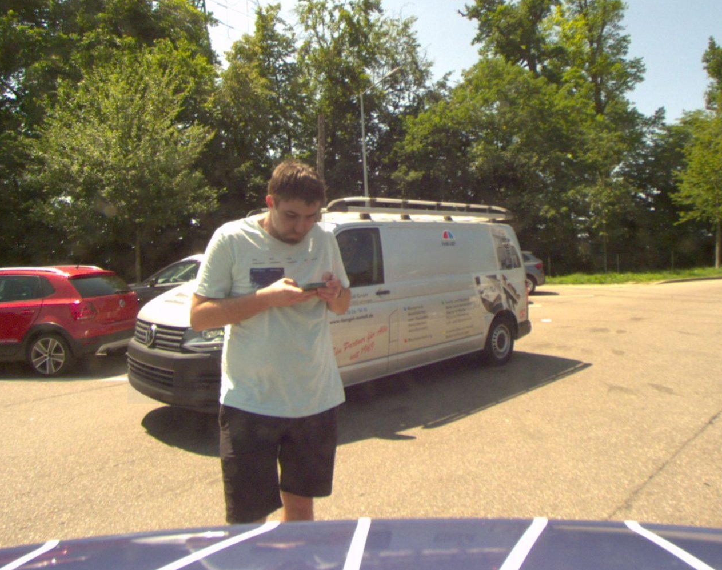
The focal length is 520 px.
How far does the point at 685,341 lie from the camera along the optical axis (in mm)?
8811

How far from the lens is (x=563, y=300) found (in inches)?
644

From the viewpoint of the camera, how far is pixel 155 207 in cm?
1559

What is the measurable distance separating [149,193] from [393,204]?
1383 centimetres

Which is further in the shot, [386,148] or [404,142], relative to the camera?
[386,148]

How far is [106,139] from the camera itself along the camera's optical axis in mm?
15582

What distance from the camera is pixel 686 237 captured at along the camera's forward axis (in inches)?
1335

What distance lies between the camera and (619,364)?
24.1 ft

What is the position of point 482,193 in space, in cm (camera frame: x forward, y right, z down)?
(2751, 653, -489)

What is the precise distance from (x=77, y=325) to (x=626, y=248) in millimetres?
35707

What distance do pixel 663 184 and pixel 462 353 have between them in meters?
33.3

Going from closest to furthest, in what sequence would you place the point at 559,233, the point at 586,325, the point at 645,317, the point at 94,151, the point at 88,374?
the point at 88,374 → the point at 586,325 → the point at 645,317 → the point at 94,151 → the point at 559,233

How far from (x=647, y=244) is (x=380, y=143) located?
19.3 meters

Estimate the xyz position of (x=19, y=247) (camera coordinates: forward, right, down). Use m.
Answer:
(21.26, -13.85, -1.57)

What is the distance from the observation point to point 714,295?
1630 cm

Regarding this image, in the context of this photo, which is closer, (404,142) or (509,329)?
(509,329)

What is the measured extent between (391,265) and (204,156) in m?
19.0

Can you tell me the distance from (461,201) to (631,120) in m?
15.5

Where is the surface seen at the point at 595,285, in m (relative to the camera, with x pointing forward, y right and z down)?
(20.76, 9.45, -0.02)

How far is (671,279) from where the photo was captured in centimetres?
2165

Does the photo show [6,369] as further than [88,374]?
No

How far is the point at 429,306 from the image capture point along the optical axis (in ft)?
19.0

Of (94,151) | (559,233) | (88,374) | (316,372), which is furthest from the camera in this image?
(559,233)
